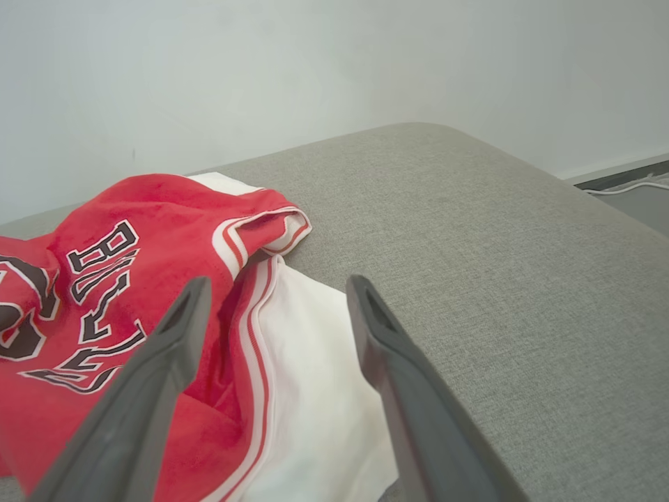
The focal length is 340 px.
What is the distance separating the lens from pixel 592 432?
14.9cm

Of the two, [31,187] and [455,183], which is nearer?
[455,183]

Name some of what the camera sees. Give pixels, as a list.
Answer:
- white panel [311, 369]

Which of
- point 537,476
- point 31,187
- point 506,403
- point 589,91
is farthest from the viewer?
point 589,91

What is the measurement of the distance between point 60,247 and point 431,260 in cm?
26.0

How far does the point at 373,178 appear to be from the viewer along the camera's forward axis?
324mm

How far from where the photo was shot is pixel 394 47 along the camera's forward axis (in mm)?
533

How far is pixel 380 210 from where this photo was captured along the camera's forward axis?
0.280 metres

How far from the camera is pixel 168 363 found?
0.072 m

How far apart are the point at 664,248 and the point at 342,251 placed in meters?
0.202

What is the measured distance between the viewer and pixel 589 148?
76.0cm

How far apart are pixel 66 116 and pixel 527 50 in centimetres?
73.8

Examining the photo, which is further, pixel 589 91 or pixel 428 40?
pixel 589 91

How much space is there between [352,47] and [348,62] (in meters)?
0.020

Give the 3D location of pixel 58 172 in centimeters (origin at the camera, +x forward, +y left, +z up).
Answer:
(47.4, 42.8, 12.3)

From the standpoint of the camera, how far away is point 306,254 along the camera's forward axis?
0.241 metres

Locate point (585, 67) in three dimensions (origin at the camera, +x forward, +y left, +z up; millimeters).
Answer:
(649, -447, 328)

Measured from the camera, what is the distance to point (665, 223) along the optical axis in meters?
0.744
